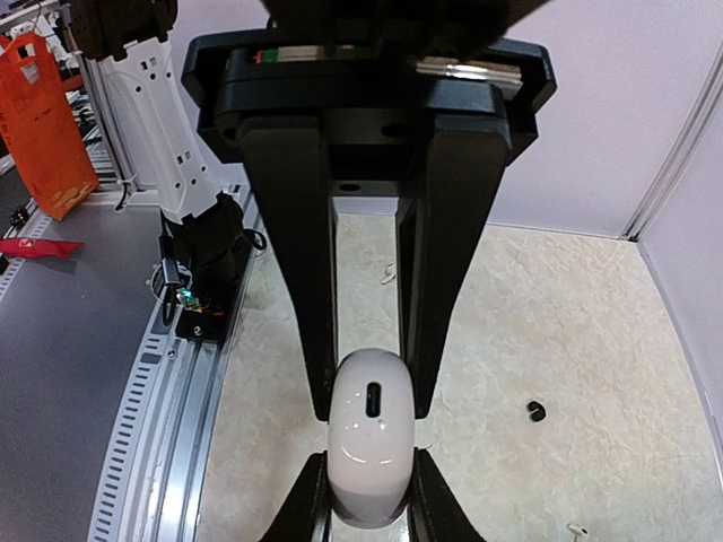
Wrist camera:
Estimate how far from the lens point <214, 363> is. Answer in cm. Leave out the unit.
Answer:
44.3
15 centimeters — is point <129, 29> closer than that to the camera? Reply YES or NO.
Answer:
NO.
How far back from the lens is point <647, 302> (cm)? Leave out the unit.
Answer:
54.5
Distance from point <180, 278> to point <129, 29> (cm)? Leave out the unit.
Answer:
29.2
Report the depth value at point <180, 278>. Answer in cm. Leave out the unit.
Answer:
44.0
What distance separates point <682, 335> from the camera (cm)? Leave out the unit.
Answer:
50.2
